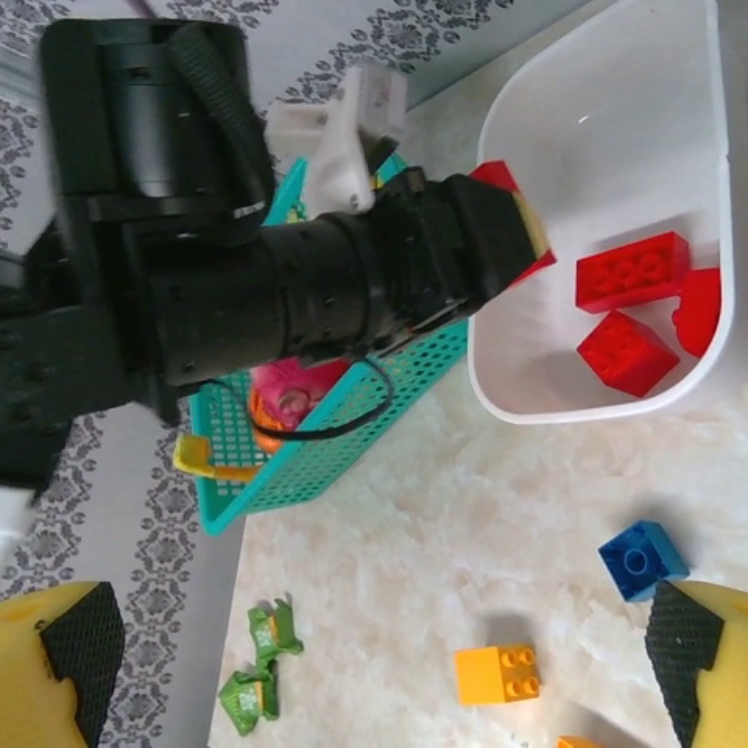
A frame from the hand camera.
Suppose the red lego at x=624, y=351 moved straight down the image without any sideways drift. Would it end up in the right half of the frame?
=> Yes.
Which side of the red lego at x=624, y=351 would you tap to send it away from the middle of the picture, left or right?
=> Left.
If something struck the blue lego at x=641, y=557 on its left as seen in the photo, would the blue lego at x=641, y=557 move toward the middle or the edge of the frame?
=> The edge.
